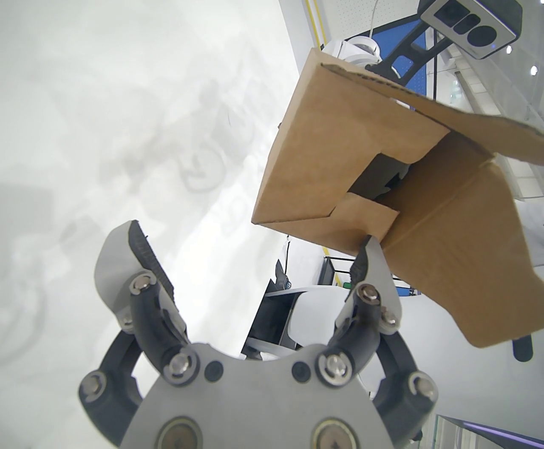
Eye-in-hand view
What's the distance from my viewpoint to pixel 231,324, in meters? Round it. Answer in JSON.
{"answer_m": 0.35}

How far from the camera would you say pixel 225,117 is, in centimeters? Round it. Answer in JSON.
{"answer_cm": 31}

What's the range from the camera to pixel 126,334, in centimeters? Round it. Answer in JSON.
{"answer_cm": 8}

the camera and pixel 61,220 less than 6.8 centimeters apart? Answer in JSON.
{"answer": false}

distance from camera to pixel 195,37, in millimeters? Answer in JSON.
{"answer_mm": 256}

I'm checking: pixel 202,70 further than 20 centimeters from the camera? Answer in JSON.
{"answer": true}

